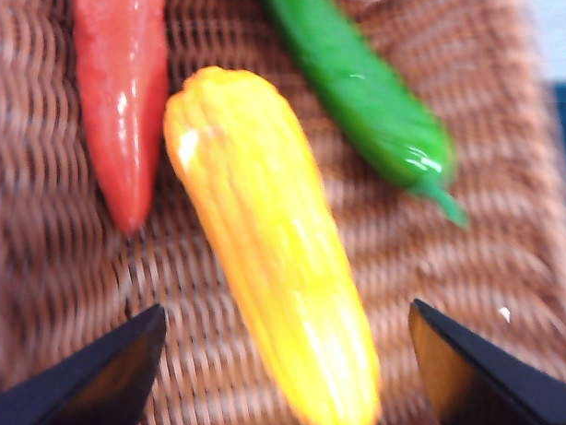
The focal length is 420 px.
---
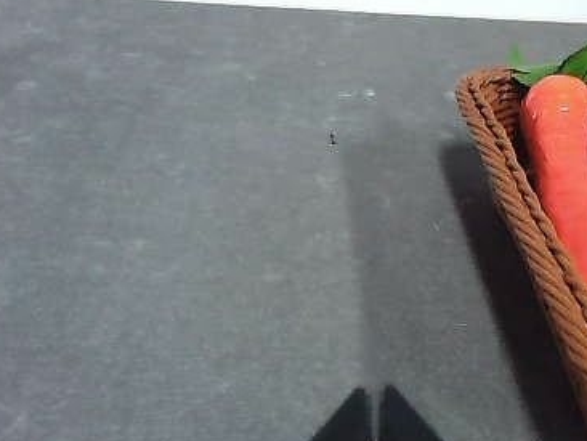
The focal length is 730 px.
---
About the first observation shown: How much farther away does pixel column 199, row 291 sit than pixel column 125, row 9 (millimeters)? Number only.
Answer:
31
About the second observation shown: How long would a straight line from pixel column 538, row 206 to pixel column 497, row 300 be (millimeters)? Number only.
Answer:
67
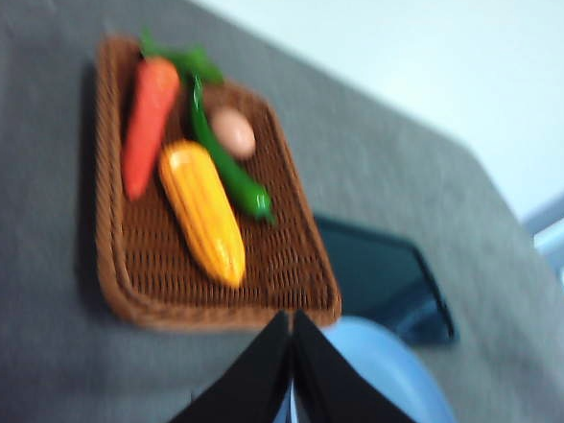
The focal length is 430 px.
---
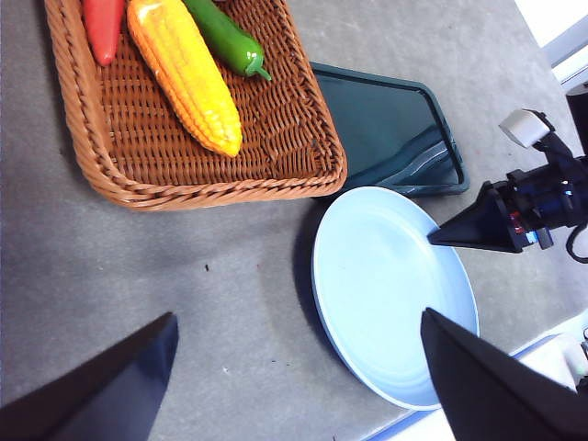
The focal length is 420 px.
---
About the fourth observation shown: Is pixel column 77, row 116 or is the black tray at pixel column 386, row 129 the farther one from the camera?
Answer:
black tray at pixel column 386, row 129
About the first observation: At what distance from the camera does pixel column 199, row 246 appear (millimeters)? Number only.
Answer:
178
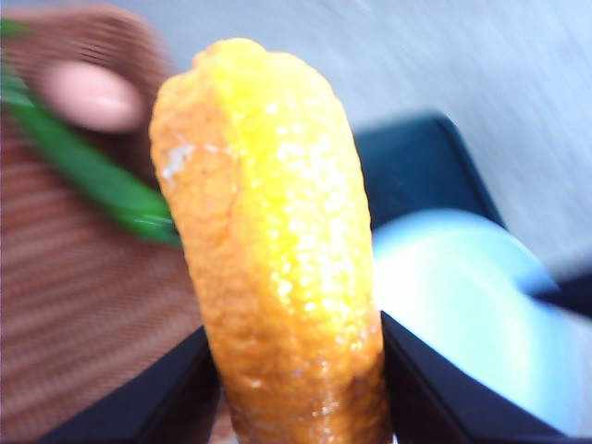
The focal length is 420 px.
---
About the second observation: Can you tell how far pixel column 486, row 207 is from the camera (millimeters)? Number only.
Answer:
404
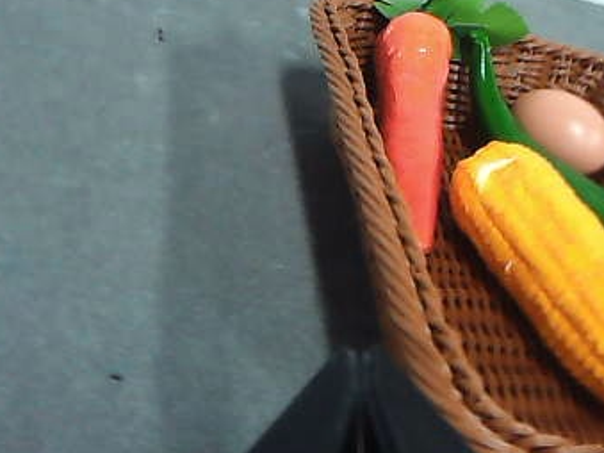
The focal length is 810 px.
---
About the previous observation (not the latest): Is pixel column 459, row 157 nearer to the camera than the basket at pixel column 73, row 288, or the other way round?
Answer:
basket at pixel column 73, row 288
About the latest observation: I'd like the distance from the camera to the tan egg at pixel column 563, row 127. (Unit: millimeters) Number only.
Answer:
410
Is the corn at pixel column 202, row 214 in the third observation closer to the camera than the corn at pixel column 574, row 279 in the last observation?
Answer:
No
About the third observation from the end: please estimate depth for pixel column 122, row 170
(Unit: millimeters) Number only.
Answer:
288
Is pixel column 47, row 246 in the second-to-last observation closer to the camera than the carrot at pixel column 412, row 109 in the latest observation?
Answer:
Yes
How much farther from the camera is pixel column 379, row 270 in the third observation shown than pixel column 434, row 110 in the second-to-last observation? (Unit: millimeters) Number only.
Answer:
92
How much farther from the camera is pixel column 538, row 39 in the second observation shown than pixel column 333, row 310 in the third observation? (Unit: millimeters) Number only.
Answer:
310
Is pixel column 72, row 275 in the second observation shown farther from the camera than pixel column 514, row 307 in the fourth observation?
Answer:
No
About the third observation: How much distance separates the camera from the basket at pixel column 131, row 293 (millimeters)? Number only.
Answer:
255
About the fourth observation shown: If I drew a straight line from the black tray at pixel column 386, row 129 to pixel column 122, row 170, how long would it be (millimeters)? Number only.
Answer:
315
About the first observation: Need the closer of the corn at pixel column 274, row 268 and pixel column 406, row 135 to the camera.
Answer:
corn at pixel column 274, row 268
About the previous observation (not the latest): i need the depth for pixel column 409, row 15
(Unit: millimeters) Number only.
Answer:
488
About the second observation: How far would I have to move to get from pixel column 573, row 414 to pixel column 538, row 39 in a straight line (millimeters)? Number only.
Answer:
477
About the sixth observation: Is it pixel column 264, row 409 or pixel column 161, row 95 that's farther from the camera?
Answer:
pixel column 161, row 95
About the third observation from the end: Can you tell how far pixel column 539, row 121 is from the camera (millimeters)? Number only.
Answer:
362
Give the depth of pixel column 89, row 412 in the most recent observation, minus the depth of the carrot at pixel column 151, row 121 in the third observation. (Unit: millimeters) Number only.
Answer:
-128
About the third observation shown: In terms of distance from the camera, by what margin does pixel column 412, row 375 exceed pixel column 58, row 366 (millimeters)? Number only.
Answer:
167
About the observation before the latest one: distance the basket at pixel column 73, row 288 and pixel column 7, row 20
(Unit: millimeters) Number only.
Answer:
170
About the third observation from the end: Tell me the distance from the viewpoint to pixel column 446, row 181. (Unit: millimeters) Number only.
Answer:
521
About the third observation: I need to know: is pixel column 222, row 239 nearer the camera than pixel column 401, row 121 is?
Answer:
Yes
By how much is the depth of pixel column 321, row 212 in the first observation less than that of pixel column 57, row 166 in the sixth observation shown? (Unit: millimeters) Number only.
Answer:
195
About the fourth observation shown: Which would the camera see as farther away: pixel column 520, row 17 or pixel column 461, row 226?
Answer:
pixel column 520, row 17
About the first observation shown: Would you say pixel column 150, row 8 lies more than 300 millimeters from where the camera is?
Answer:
No
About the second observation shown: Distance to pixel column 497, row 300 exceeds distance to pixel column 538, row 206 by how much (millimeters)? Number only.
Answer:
51
